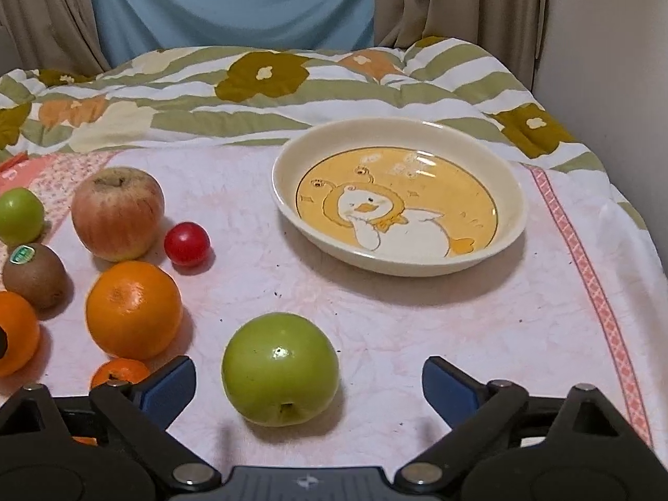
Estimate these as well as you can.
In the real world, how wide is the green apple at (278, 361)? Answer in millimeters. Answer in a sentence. From the image, the width of the green apple at (278, 361) is estimated at 52 mm.
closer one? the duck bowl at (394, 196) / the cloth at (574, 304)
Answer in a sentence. Looking at the duck bowl at (394, 196) and the cloth at (574, 304), what sits nearer the lens is the cloth.
